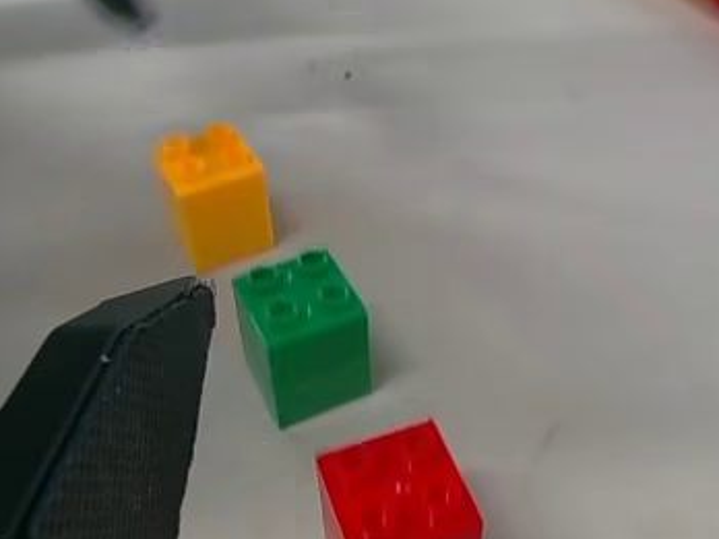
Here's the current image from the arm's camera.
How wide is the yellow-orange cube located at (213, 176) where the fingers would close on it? Approximately 1.2 in
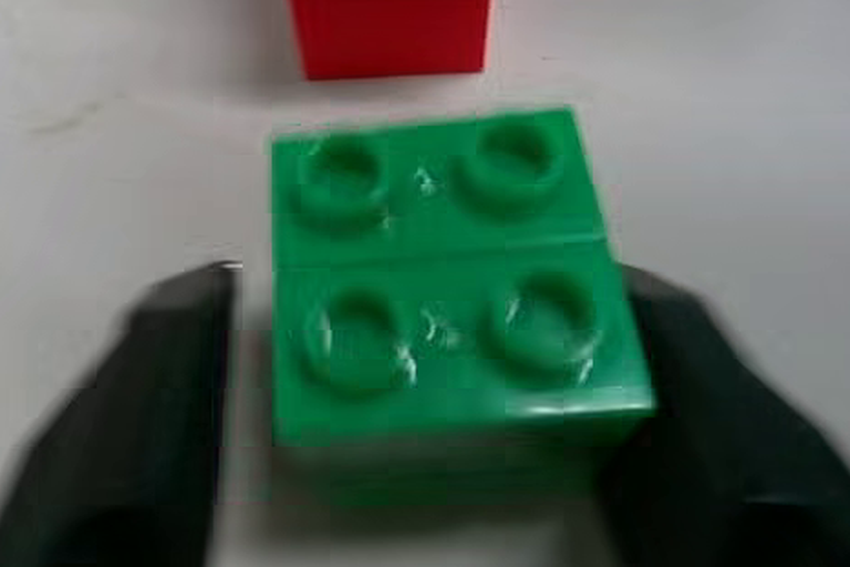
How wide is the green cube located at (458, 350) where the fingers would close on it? Approximately 1.4 in
